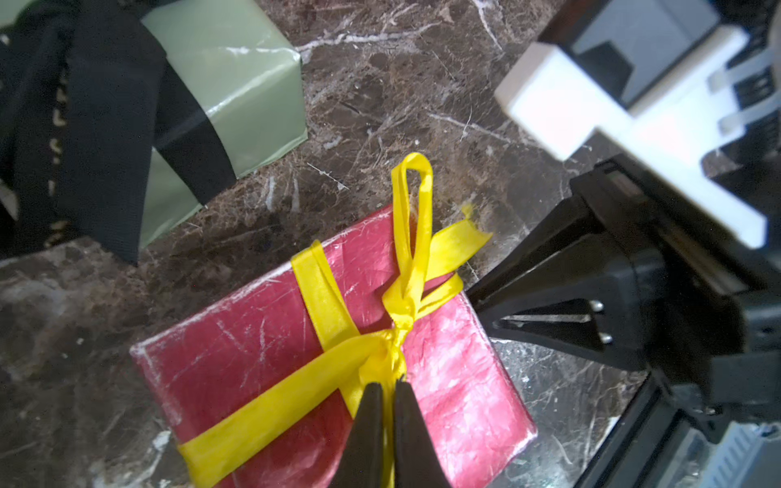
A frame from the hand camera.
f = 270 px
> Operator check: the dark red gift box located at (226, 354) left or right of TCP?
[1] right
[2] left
2
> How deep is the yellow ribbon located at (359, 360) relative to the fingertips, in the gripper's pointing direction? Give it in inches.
0.7 in.
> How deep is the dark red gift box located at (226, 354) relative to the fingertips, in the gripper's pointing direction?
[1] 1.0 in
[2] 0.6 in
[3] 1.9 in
2
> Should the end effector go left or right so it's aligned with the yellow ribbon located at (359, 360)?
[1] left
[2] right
1
